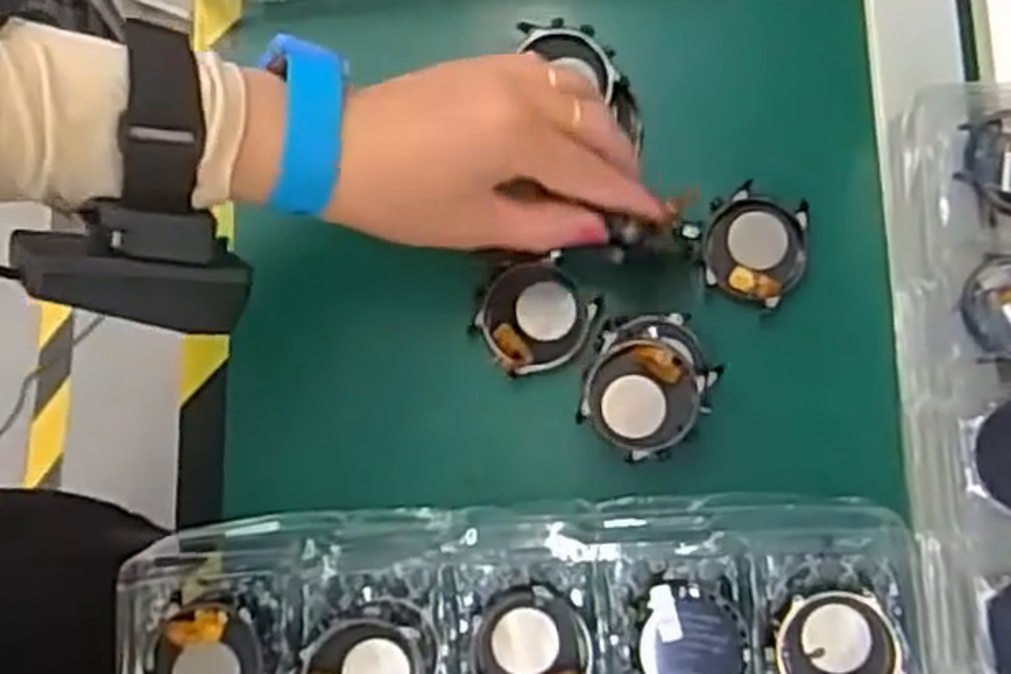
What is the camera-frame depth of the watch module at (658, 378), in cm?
41.9
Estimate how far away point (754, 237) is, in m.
0.43
